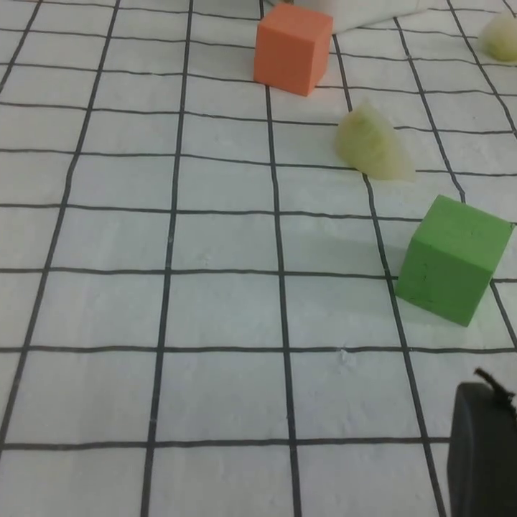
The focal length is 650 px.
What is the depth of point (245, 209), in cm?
30.7
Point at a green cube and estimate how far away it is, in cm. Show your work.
Position in the image: (461, 238)
Edges: (428, 310), (474, 208)
Apparent size = sqrt((474 - 428)^2 + (310 - 208)^2) = 112 px
Actual size: about 4.7 cm
Distance from the camera = focal length * actual size / apparent size = 650 * 4.7 / 112 = 27.3 cm
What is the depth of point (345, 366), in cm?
25.0
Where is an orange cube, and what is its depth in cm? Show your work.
Position in the image: (295, 27)
Edges: (256, 38), (327, 59)
Apparent size = sqrt((327 - 256)^2 + (59 - 38)^2) = 74 px
Actual size: about 4.3 cm
Distance from the camera = focal length * actual size / apparent size = 650 * 4.3 / 74 = 37.8 cm
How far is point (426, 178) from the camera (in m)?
0.34
